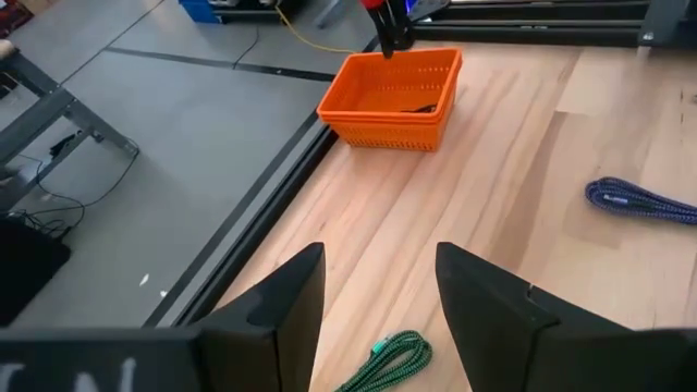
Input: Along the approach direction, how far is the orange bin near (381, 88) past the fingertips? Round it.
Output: The orange bin near (381, 88): 42 centimeters.
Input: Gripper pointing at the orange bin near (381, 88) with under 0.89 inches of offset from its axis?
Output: nope
